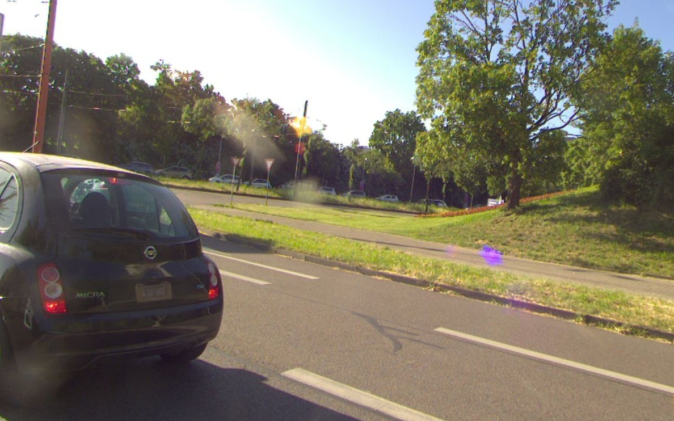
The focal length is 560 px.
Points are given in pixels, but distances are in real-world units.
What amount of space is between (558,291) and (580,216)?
437 inches

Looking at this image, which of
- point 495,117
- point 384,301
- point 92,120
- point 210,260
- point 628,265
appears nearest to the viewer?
point 210,260

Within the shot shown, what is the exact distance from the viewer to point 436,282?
10.7 m

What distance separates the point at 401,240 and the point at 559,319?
39.3 ft

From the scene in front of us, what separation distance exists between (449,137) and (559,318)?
38.7 feet

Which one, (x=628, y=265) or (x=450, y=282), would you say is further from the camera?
(x=628, y=265)

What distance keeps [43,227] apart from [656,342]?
817 centimetres

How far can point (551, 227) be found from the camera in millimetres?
20449

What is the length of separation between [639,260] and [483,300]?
8664 millimetres

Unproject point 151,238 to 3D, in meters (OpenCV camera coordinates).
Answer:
(-1.28, 0.19, 4.00)

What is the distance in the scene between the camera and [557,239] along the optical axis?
1920 centimetres

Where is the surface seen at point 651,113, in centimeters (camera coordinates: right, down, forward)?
(1119, -331, 1921)

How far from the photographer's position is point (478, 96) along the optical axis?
1948 cm

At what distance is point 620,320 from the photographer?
29.1 ft

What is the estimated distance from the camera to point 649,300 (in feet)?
35.5

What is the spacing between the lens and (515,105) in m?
23.7

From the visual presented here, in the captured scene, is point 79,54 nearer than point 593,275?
No

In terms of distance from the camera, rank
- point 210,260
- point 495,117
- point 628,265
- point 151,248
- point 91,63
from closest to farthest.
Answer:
point 151,248 < point 210,260 < point 628,265 < point 495,117 < point 91,63

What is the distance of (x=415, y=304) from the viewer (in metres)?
8.79

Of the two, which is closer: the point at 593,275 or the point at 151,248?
the point at 151,248

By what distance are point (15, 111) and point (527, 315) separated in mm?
68935

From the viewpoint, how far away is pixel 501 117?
19104mm

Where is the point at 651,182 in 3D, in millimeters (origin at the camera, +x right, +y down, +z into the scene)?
(11515, -957, 19781)
